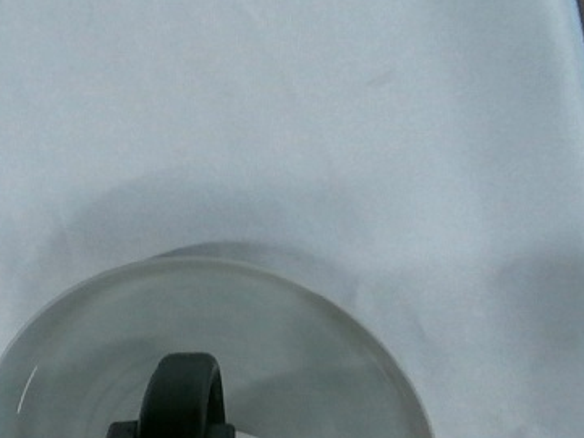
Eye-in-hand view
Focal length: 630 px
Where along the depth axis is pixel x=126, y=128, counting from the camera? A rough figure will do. 233 mm
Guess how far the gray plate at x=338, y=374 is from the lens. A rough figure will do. 238 mm
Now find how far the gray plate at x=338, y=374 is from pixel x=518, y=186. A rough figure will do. 94 mm
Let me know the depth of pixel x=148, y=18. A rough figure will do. 228 mm
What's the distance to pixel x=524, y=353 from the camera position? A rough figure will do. 243 mm
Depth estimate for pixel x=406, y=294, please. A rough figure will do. 241 mm
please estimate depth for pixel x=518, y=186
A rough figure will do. 236 mm
